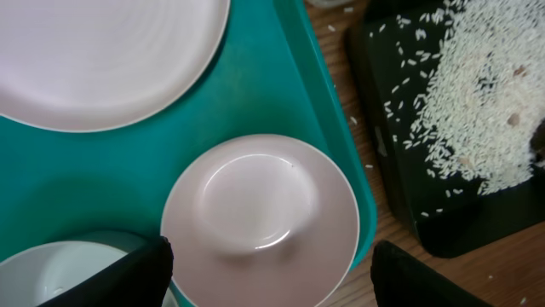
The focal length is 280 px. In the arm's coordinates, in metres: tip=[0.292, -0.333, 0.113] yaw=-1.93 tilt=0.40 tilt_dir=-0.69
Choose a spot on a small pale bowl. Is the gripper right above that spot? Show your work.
Small pale bowl: at (259, 212)
Where the gripper would land: (251, 187)
Error right in the picture ≈ 0.006 m
Error up in the picture ≈ -0.020 m
Picture right, in the arm's axes = (cos(yaw), sin(yaw)) = (cos(-1.93), sin(-1.93)) = (-0.352, -0.936)
Picture up, in the arm's axes = (-sin(yaw), cos(yaw)) = (0.936, -0.352)
Move = error right × picture right + error up × picture up = 0.006 × (-0.352, -0.936) + (-0.020) × (0.936, -0.352) = (-0.021, 0.001) m
Goal = tip + move = (0.292, -0.333) + (-0.021, 0.001) = (0.271, -0.332) m
Length of the move = √((-0.021)² + 0.001²) = 0.021 m
Lined up (within 0.02 m)? 0.021 ≥ 0.02, so no
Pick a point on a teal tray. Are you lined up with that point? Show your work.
Teal tray: at (85, 178)
Where the gripper would land: (251, 187)
Error right in the picture ≈ -0.118 m
Error up in the picture ≈ 0.006 m
Picture right, in the arm's axes = (cos(yaw), sin(yaw)) = (cos(-1.93), sin(-1.93)) = (-0.352, -0.936)
Picture up, in the arm's axes = (-sin(yaw), cos(yaw)) = (0.936, -0.352)
Move = error right × picture right + error up × picture up = -0.118 × (-0.352, -0.936) + 0.006 × (0.936, -0.352) = (0.047, 0.108) m
Goal = tip + move = (0.292, -0.333) + (0.047, 0.108) = (0.339, -0.225) m
Length of the move = √(0.047² + 0.108²) = 0.118 m
Lined up (within 0.02 m)? 0.118 ≥ 0.02, so no
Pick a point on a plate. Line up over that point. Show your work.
Plate: at (94, 51)
Where the gripper would land: (251, 187)
Error right in the picture ≈ -0.107 m
Error up in the picture ≈ 0.093 m
Picture right, in the arm's axes = (cos(yaw), sin(yaw)) = (cos(-1.93), sin(-1.93)) = (-0.352, -0.936)
Picture up, in the arm's axes = (-sin(yaw), cos(yaw)) = (0.936, -0.352)
Move = error right × picture right + error up × picture up = -0.107 × (-0.352, -0.936) + 0.093 × (0.936, -0.352) = (0.125, 0.067) m
Goal = tip + move = (0.292, -0.333) + (0.125, 0.067) = (0.417, -0.266) m
Length of the move = √(0.125² + 0.067²) = 0.142 m
Already lined up (within 0.02 m)? 0.142 ≥ 0.02, so no
